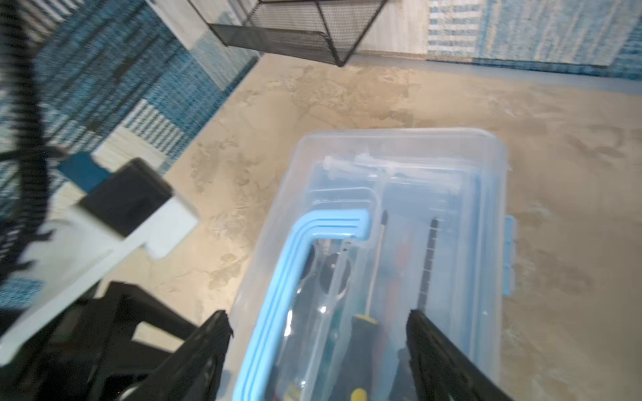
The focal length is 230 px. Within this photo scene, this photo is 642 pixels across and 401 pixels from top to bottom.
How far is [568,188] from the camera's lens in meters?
0.204

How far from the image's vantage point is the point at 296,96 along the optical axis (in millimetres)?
435

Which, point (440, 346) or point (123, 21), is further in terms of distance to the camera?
point (123, 21)

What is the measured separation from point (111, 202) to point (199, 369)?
86 mm

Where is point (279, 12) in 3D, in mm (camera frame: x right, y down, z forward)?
(-77, -351, 458)

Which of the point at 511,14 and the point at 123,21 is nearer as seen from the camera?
the point at 511,14

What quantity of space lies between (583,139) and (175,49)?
682 mm

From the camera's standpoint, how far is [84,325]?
118 mm

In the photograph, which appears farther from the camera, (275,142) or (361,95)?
(275,142)

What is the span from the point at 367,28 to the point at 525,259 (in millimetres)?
298

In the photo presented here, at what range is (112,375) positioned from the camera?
0.349ft

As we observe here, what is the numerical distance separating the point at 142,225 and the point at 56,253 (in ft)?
0.112

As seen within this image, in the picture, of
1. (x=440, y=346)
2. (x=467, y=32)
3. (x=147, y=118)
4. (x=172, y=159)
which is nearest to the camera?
(x=440, y=346)

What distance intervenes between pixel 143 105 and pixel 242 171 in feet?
0.992

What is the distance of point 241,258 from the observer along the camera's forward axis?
31.9 centimetres

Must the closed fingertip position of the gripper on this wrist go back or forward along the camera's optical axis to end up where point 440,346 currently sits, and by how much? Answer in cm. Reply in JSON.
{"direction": "back", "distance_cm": 2.1}

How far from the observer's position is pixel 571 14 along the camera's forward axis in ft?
0.765

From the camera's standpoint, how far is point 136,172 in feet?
0.366

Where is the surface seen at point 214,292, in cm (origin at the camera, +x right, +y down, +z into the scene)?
(-14.2, 12.3, 31.3)

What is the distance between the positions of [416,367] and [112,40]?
64.1 centimetres

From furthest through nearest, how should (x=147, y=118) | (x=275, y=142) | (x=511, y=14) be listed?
(x=147, y=118), (x=275, y=142), (x=511, y=14)

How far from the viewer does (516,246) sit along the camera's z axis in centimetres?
20.1

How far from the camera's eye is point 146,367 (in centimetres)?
11.7

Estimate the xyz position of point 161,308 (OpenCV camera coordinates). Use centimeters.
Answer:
(-11.2, 7.5, 16.2)

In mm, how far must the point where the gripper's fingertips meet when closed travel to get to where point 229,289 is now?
250

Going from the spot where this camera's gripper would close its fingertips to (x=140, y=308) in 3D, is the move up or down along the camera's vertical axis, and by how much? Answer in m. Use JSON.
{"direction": "down", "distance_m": 0.020}

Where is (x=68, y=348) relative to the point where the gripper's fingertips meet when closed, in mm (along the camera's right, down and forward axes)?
(-113, 14, 9)
